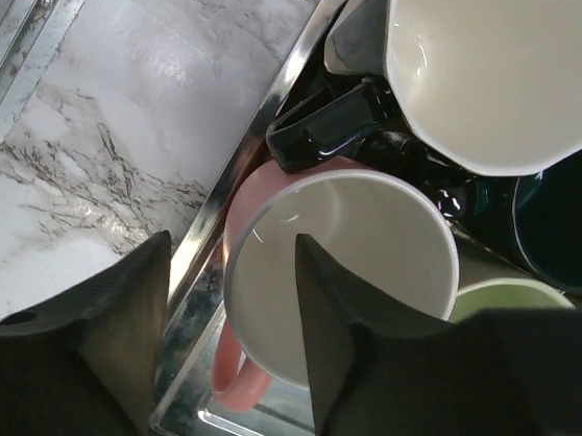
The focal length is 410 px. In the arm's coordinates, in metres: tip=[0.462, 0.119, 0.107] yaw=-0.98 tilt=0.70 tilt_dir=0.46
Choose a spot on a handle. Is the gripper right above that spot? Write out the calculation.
Handle: at (240, 389)
Where the gripper would land: (233, 242)
Offset right in the picture ≈ 0.002 m
Offset up in the picture ≈ -0.059 m
Picture right, in the arm's axes = (cos(yaw), sin(yaw)) = (cos(-0.98), sin(-0.98)) = (0.557, -0.830)
Picture up, in the arm's axes = (-sin(yaw), cos(yaw)) = (0.830, 0.557)
Move = offset right × picture right + offset up × picture up = 0.002 × (0.557, -0.830) + (-0.059) × (0.830, 0.557) = (-0.048, -0.035) m
New position = tip + move = (0.462, 0.119) + (-0.048, -0.035) = (0.414, 0.084) m
Length of the move = √((-0.048)² + (-0.035)²) = 0.059 m
Lined up (within 0.02 m)? 0.059 ≥ 0.02, so no
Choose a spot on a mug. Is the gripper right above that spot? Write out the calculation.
Mug: at (381, 227)
Where the gripper would land: (233, 242)
Offset right in the picture ≈ 0.065 m
Offset up in the picture ≈ -0.002 m
Picture right, in the arm's axes = (cos(yaw), sin(yaw)) = (cos(-0.98), sin(-0.98)) = (0.557, -0.830)
Picture up, in the arm's axes = (-sin(yaw), cos(yaw)) = (0.830, 0.557)
Move = offset right × picture right + offset up × picture up = 0.065 × (0.557, -0.830) + (-0.002) × (0.830, 0.557) = (0.035, -0.055) m
New position = tip + move = (0.462, 0.119) + (0.035, -0.055) = (0.497, 0.064) m
Length of the move = √(0.035² + (-0.055)²) = 0.065 m
Lined up (within 0.02 m)? 0.065 ≥ 0.02, so no
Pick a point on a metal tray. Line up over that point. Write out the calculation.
Metal tray: at (187, 409)
Where the gripper would land: (233, 242)
Offset right in the picture ≈ -0.024 m
Offset up in the picture ≈ -0.140 m
Picture right, in the arm's axes = (cos(yaw), sin(yaw)) = (cos(-0.98), sin(-0.98)) = (0.557, -0.830)
Picture up, in the arm's axes = (-sin(yaw), cos(yaw)) = (0.830, 0.557)
Move = offset right × picture right + offset up × picture up = -0.024 × (0.557, -0.830) + (-0.140) × (0.830, 0.557) = (-0.130, -0.058) m
New position = tip + move = (0.462, 0.119) + (-0.130, -0.058) = (0.332, 0.061) m
Length of the move = √((-0.130)² + (-0.058)²) = 0.142 m
Lined up already (within 0.02 m)? 0.142 ≥ 0.02, so no
